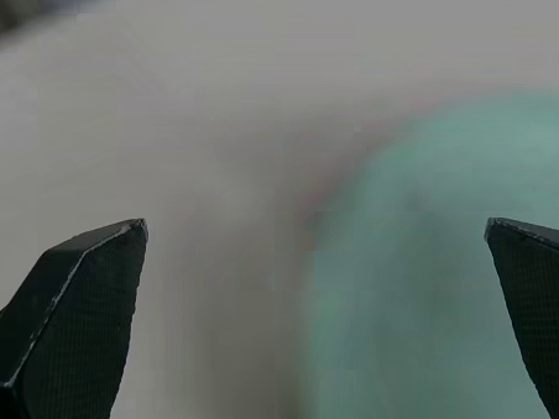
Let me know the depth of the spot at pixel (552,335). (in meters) ~0.081 meters
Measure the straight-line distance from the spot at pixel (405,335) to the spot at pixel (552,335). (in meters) ~0.063 meters
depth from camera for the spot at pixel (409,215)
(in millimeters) ~169 millimeters
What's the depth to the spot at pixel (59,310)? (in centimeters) ~6.5 centimeters
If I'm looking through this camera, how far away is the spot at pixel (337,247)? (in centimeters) ~16.0 centimeters
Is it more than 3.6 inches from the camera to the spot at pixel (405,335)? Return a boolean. true
